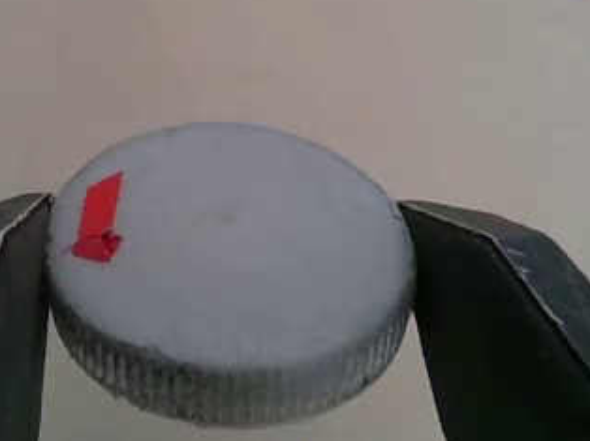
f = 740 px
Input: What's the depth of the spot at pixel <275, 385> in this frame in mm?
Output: Approximately 79 mm.
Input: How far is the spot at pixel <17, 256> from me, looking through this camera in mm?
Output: Approximately 80 mm.
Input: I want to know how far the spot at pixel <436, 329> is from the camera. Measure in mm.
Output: Approximately 95 mm.
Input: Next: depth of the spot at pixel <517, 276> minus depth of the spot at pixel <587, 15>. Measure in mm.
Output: Approximately -149 mm.
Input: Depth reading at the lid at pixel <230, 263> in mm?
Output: Approximately 88 mm.
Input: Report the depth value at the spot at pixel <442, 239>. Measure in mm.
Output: Approximately 91 mm.
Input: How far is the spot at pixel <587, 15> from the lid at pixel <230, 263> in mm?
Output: Approximately 177 mm.
